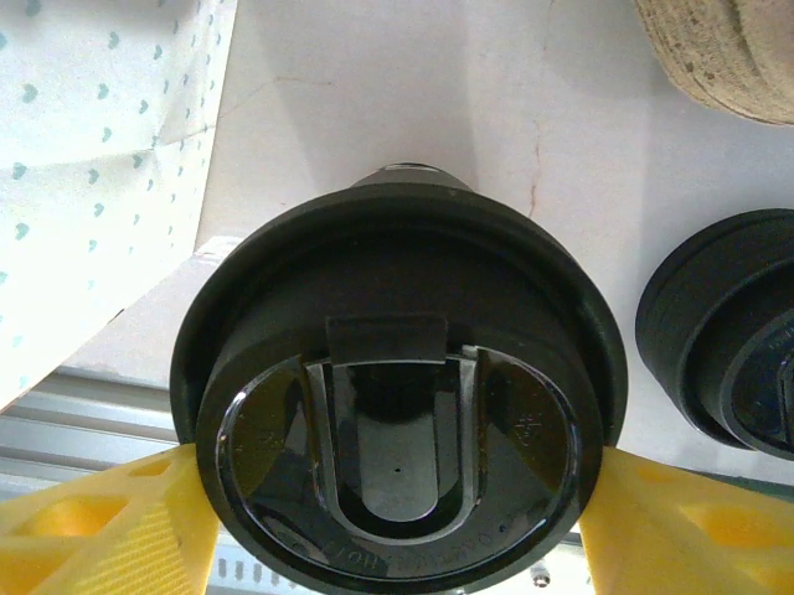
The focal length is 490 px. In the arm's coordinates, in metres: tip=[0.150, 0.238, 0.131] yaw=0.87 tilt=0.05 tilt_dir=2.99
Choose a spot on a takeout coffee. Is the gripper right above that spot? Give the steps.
Takeout coffee: at (397, 409)
Going straight down, the gripper lands at: (401, 471)
Offset right in the image: about -0.001 m
Offset up in the image: about 0.019 m
Image right, in the arm's axes = (cos(yaw), sin(yaw)) = (cos(0.87), sin(0.87)) = (0.645, 0.764)
Image up, in the arm's axes = (-sin(yaw), cos(yaw)) = (-0.764, 0.645)
Move = offset right * image right + offset up * image up = -0.001 * (0.645, 0.764) + 0.019 * (-0.764, 0.645) = (-0.015, 0.011) m
Target = tip + move = (0.150, 0.238) + (-0.015, 0.011) = (0.135, 0.249) m
Distance to move = sqrt((-0.015)^2 + 0.011^2) = 0.019 m
Lined up (within 0.02 m)? 0.019 < 0.02, so yes
